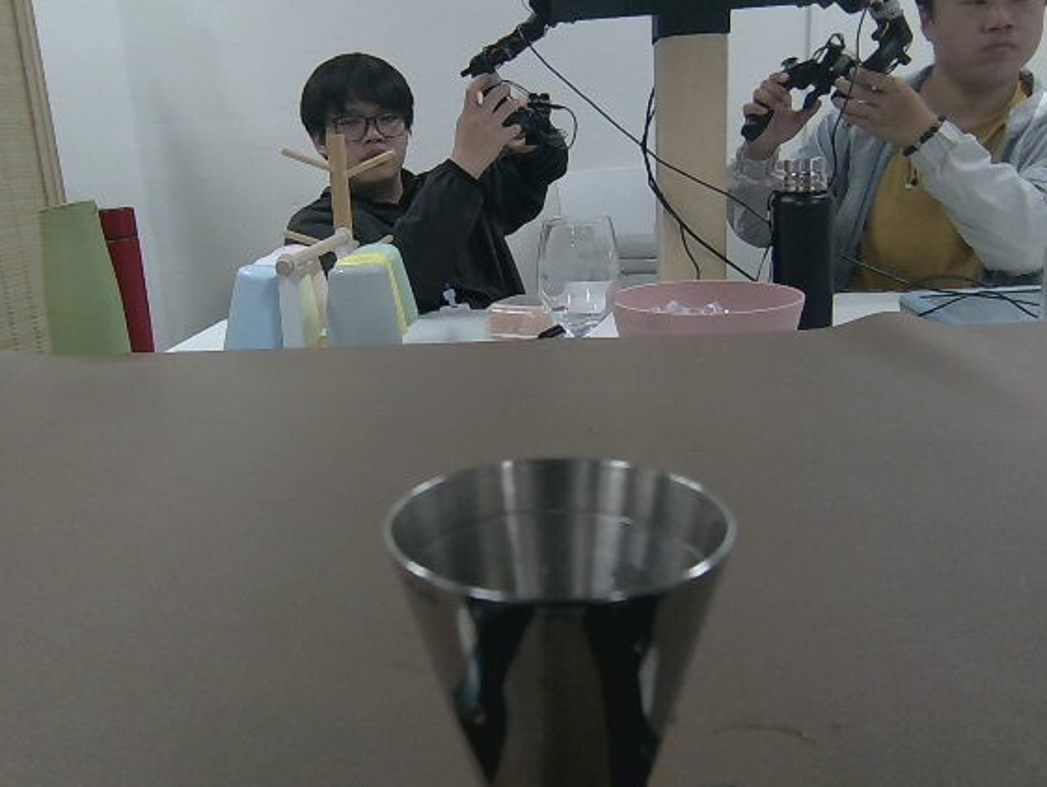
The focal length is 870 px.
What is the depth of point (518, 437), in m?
0.502
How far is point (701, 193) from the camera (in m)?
1.257
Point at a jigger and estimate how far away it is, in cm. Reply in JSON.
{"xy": [559, 575], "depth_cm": 13.6}
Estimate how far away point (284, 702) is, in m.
0.273
